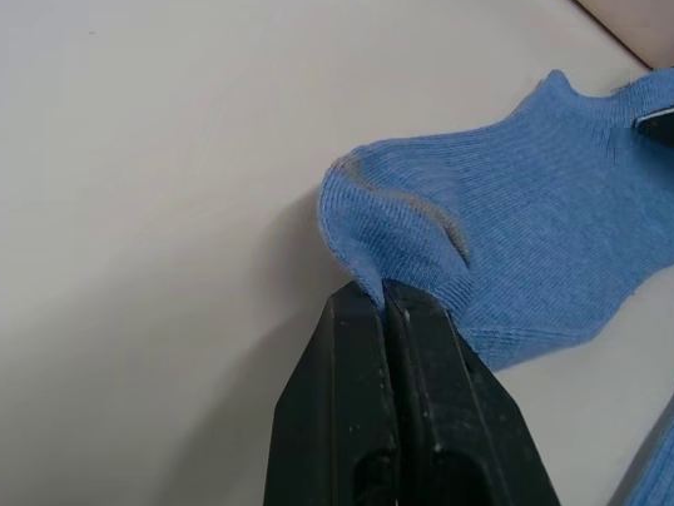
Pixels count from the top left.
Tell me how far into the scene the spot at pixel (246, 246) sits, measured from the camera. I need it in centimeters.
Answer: about 12.3 cm
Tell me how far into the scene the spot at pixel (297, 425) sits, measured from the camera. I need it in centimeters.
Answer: about 6.1 cm
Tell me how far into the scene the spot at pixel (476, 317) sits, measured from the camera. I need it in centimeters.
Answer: about 11.3 cm
